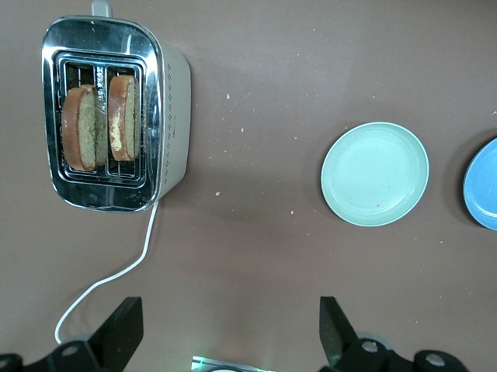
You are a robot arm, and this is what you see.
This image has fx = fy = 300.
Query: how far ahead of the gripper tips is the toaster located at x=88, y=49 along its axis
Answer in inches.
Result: 8.5
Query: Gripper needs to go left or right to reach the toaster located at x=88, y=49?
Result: left
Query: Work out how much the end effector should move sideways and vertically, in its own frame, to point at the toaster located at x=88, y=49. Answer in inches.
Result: left: 7.3 / up: 8.4
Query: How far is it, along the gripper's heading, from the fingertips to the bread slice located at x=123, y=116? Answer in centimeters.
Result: 19.2
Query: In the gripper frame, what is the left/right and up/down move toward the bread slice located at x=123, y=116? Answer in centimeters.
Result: left: 13.7 / up: 13.0
